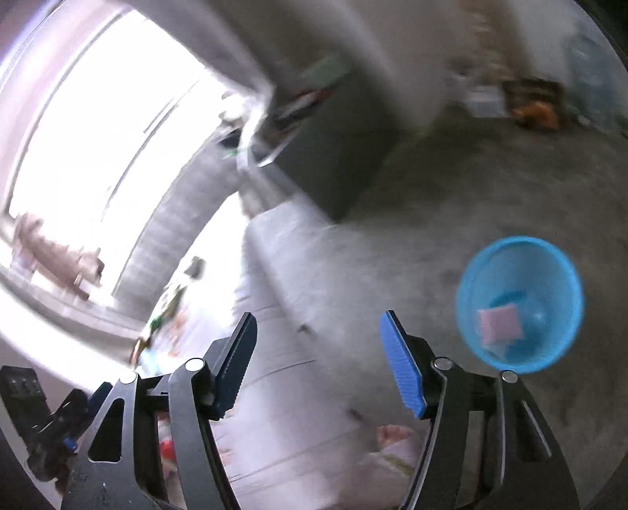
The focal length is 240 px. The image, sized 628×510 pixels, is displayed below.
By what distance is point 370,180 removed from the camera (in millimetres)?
1020

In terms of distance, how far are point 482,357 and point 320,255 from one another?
73.4 cm

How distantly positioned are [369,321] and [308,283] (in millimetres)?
323

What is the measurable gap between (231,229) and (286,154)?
17.59 inches

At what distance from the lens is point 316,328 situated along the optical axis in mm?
794

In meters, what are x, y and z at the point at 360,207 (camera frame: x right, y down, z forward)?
(0.160, -0.204, 0.972)

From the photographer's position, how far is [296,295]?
93.8cm

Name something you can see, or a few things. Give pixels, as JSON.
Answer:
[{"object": "light blue trash bin", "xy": [549, 259]}]

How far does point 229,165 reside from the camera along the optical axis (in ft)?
6.328

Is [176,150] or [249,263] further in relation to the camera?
[176,150]

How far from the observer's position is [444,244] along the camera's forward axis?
0.653 m

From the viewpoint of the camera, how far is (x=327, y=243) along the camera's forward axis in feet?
3.214

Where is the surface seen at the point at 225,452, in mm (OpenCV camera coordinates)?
(-111, 226, 191)

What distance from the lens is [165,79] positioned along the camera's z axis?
1.341 meters

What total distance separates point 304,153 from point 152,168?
1.589 meters

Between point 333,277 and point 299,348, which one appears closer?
point 299,348

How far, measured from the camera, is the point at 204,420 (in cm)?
5.3

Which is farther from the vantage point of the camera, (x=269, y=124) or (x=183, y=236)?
(x=183, y=236)
